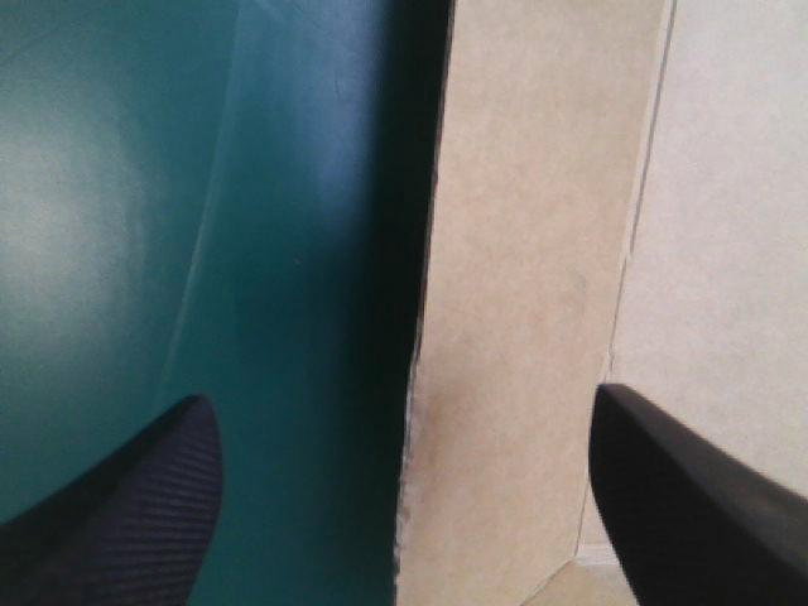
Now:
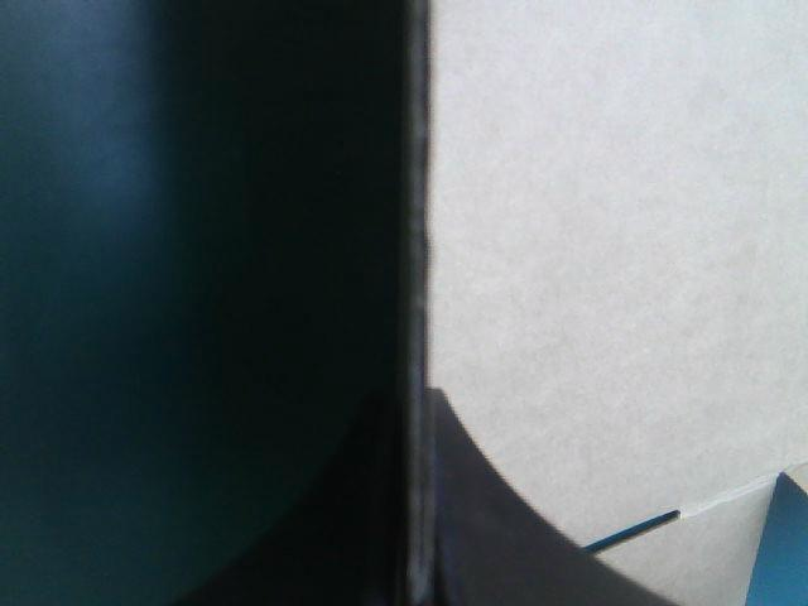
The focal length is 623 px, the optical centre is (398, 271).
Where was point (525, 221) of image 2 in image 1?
[730, 234]
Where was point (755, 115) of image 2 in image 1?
out of view
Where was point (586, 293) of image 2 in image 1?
[780, 308]
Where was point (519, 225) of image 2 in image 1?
[723, 236]
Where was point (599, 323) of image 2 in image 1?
[789, 339]
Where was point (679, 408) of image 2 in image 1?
out of view
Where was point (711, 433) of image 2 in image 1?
out of view
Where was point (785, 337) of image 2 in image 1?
out of view
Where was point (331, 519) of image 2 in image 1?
on the gripper
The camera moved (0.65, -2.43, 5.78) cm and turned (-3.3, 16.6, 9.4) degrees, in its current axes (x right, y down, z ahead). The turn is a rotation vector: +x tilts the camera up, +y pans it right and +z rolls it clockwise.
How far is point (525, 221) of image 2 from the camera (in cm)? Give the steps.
Match in image 1: (730, 234)
Lens distortion: small
Corrected for the turn = (730, 234) rotated by (3.3, -16.6, -9.4) degrees = (514, 168)
Parallax in y = 168 − 221 = -53 px
Pixels from centre = 168 − 271 = -103 px
Depth = (focal length × move down − pixels from centre × move ahead) ÷ parallax = (623 × (-2.43) − (-103) × 5.78) ÷ (-53) = (-1513.89 − (-595.34)) ÷ (-53) = -918.55 ÷ (-53) = 17.3 cm
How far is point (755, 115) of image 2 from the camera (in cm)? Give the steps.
Match in image 1: out of view, so can't triangulate
Estimated depth ≈ 21.8 cm
